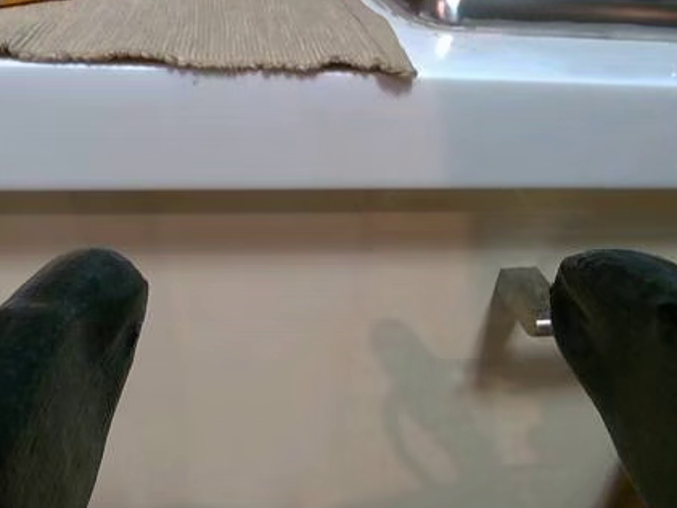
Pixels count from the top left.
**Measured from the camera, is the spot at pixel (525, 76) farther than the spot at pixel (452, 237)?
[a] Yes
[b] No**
b

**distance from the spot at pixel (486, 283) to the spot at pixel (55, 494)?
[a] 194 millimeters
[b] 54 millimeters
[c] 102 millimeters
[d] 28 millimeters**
a

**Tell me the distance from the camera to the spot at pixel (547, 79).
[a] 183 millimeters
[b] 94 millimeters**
a

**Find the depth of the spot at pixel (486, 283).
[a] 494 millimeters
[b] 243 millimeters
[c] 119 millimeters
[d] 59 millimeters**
b

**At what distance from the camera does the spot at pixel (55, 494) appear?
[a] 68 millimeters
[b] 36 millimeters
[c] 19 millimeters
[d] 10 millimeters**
a

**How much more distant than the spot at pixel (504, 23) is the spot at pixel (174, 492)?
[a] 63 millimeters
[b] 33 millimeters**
a

